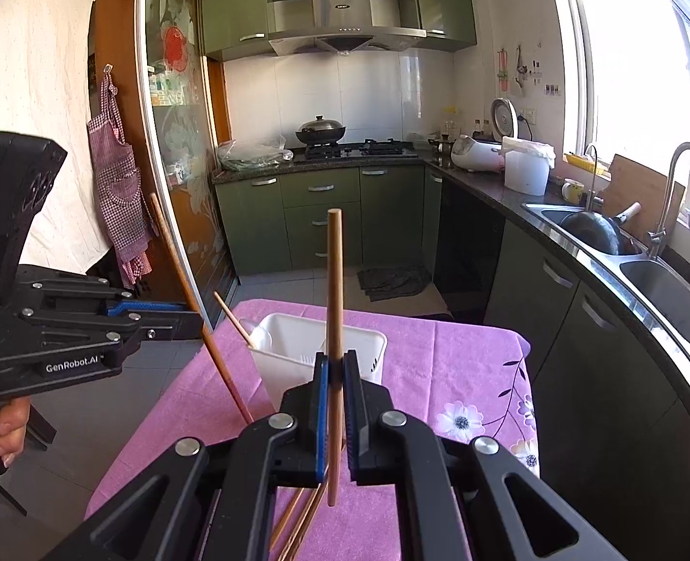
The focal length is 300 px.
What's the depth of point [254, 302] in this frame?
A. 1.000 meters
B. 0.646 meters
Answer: B
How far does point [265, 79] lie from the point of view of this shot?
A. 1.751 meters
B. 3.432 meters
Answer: A
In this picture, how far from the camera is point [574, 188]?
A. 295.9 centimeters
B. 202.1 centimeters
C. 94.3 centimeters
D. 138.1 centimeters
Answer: C
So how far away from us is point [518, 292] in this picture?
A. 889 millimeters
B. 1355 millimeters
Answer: A
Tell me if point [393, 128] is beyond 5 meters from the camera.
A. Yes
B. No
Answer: B
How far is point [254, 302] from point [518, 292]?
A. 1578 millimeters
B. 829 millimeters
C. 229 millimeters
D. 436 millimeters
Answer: B
